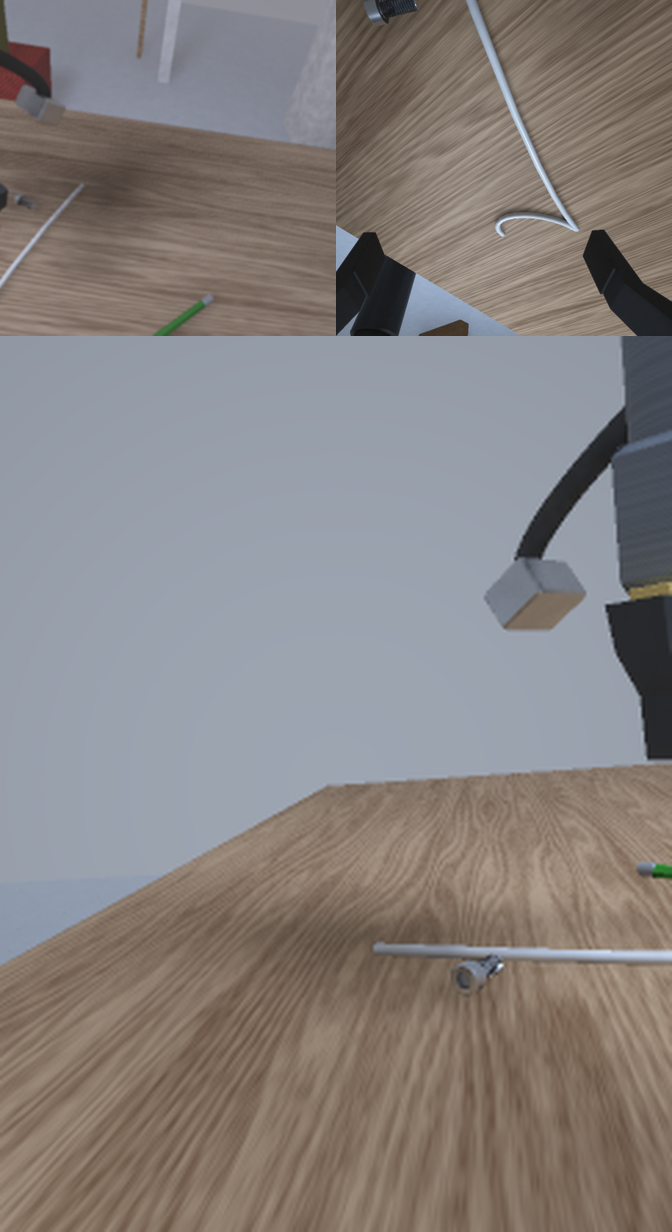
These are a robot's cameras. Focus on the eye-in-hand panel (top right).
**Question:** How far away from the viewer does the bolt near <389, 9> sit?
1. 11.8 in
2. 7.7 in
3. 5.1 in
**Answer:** 3. 5.1 in

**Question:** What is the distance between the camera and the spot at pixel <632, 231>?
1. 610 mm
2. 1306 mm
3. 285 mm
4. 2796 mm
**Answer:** 3. 285 mm

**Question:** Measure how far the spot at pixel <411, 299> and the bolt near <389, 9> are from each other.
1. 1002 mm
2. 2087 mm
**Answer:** 2. 2087 mm

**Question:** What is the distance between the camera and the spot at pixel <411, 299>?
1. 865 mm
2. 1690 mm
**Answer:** 2. 1690 mm

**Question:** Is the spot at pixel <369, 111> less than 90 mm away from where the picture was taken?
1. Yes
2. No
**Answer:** 2. No

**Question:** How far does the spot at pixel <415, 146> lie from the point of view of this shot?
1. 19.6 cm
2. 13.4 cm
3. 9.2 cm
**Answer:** 1. 19.6 cm

